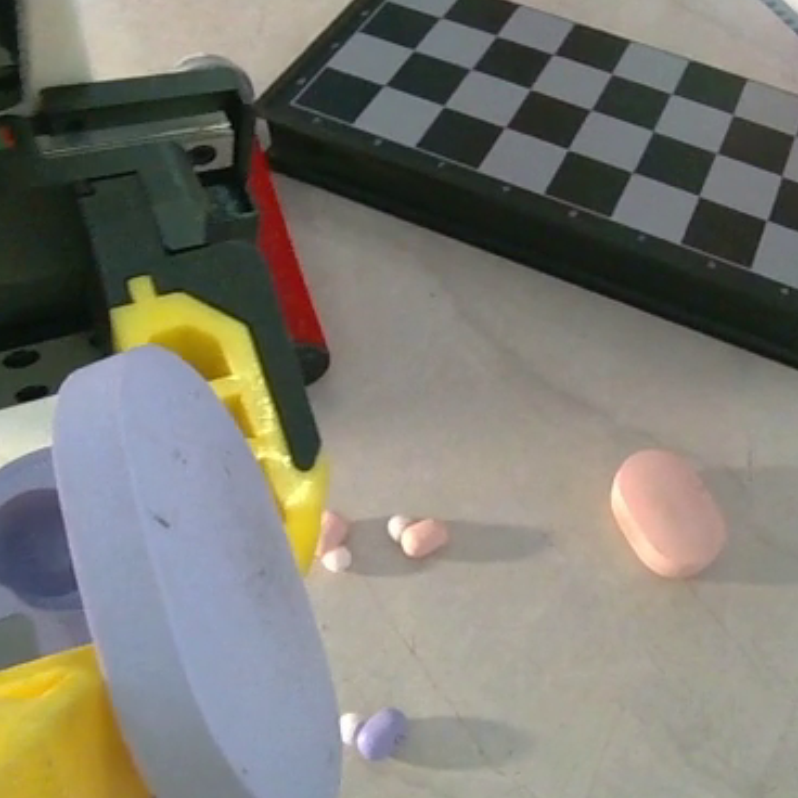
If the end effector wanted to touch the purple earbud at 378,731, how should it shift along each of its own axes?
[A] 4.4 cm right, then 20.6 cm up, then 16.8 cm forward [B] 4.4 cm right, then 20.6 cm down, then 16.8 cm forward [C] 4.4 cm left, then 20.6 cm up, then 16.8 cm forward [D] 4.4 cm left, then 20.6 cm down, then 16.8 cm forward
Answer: [D]
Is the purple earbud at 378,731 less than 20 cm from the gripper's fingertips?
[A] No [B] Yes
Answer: [A]
